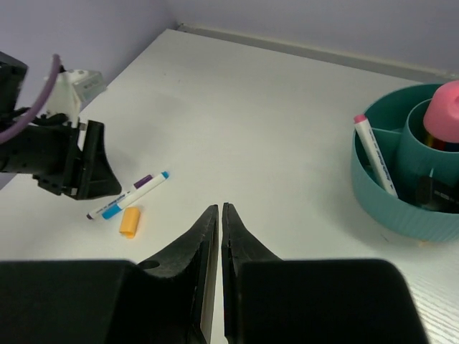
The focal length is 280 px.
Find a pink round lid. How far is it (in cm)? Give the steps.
Location: (442, 114)
Opposite edges: (441, 87), (441, 140)
Apparent span = 140 - 87 = 53 px
Real span ~ 4.1 cm
Distance = focal length * real span / apparent span = 280 * 4.1 / 53 = 21.7 cm
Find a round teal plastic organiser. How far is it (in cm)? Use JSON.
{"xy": [409, 220], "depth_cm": 25.2}
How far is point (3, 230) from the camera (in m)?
0.508
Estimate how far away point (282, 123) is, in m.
0.445
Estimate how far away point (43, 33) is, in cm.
53.8
